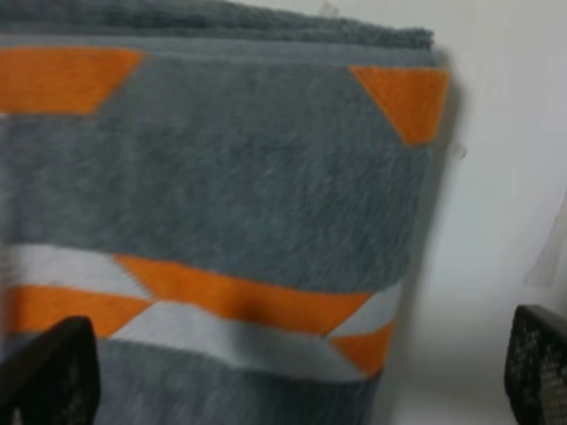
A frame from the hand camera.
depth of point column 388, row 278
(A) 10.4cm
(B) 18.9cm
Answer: B
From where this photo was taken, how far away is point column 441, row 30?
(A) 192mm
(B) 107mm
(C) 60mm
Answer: A
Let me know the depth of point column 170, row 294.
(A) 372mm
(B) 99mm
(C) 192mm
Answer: C
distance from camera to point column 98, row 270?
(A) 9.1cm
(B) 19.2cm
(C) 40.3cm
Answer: B
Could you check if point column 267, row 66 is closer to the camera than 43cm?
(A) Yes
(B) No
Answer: A
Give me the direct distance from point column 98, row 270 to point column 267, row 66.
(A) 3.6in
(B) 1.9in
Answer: A
